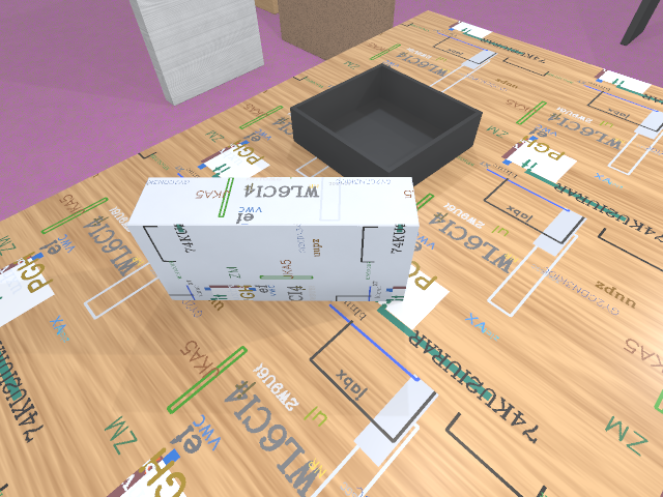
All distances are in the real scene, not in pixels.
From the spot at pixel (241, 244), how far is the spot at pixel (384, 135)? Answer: 11 inches
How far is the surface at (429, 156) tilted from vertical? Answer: 0°
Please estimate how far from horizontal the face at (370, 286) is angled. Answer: 90°
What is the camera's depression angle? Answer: 51°
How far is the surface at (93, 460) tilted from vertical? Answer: 90°
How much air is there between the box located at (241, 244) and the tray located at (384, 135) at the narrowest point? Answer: 3 inches
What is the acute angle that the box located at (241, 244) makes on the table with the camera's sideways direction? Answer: 1°
